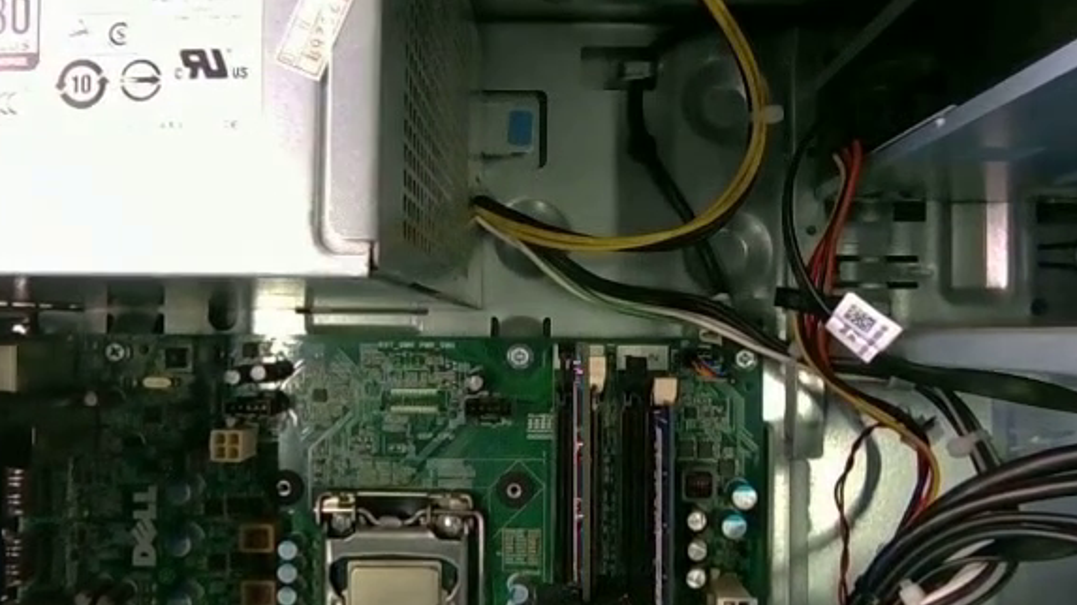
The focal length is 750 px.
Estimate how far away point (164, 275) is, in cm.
10.2
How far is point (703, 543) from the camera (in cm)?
22.8
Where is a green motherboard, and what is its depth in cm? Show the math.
Location: (273, 521)
Edges: (27, 550), (764, 550)
Span in the image = 764 - 27 = 737 px
Actual span ≈ 24.0 cm
Depth = focal length × actual span / span in the image = 750 × 24.0 / 737 = 24.4 cm
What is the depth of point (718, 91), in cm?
25.1
